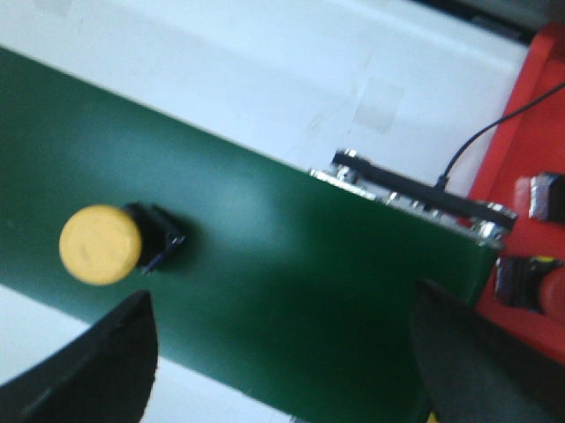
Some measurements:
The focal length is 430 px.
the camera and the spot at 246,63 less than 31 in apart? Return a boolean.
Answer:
True
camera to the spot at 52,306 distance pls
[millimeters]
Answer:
276 mm
